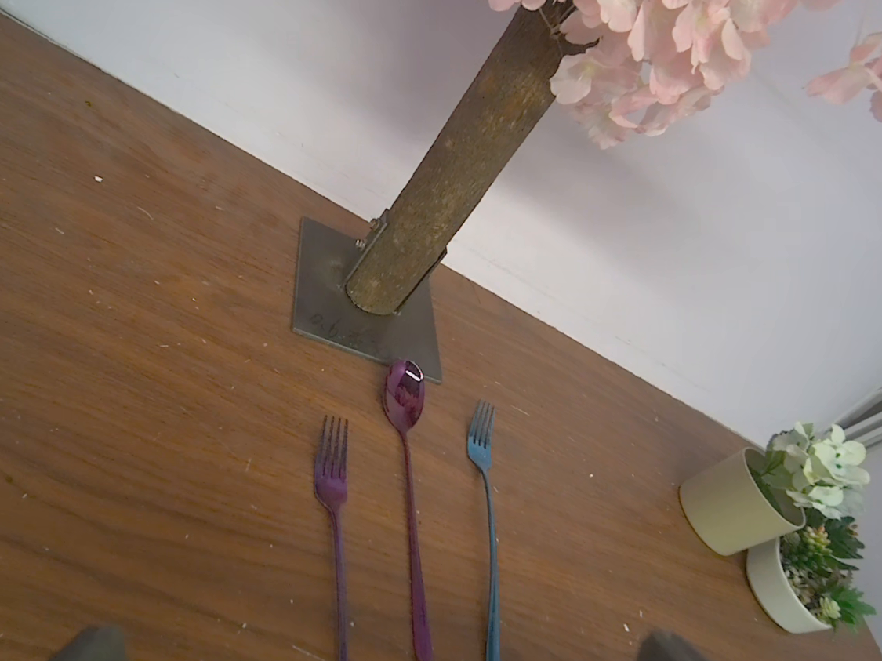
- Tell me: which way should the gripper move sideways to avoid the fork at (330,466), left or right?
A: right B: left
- A
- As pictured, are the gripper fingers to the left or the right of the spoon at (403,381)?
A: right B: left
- B
